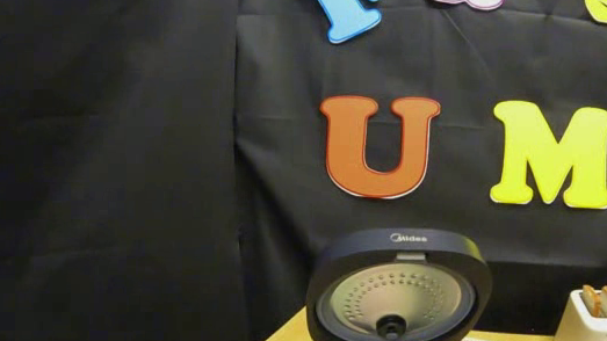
Question: Along the viewing direction, how far away is point (407, 191) (meters)? Leave out the unit.
Answer: 0.937

Question: Guess how far point (173, 175) is from the lens. In meters, please. Leave out the unit.
Answer: 0.915

Question: How far is point (407, 191) located from point (173, 175) (meters)? Leave out the unit.
Answer: 0.610

Question: Point (349, 297) or point (31, 327): which one is nearer the camera?
Answer: point (349, 297)

Question: What distance separates point (489, 106) from the camera (meters)? Leave out the unit.
Answer: 0.856

Question: Can you tell how far point (56, 116) is from the camera (meters)? Leave out the unit.
Answer: 0.650

Question: how far away is point (157, 136) from the camera in this shot
In meters, please. Leave out the unit.
Answer: 0.870

Question: What's the straight distance from point (489, 106) over to point (157, 136) (meters)? Leave out the unit.
Answer: 0.842

